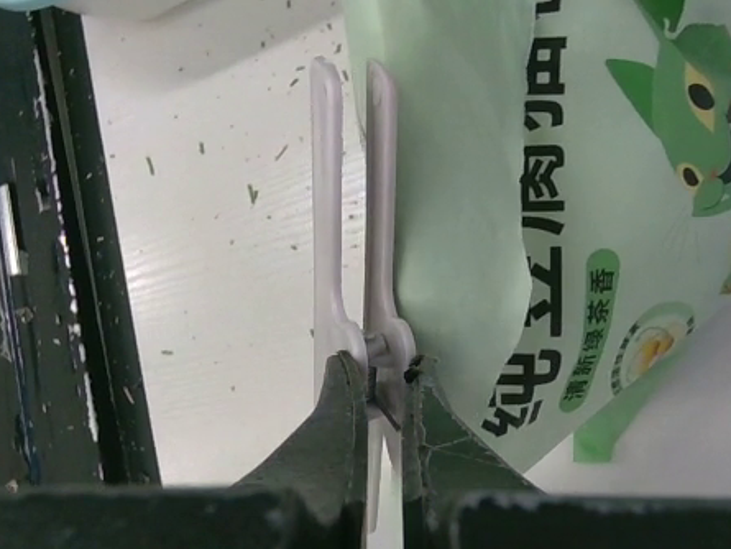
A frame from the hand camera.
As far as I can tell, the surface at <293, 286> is 39.5 cm from the camera.
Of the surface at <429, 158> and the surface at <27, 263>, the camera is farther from the surface at <27, 263>.
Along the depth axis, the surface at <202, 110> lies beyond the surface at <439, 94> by 27.4 cm.
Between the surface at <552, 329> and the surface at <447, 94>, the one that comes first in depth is the surface at <447, 94>.
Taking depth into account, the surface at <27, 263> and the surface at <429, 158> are 41.9 cm apart.
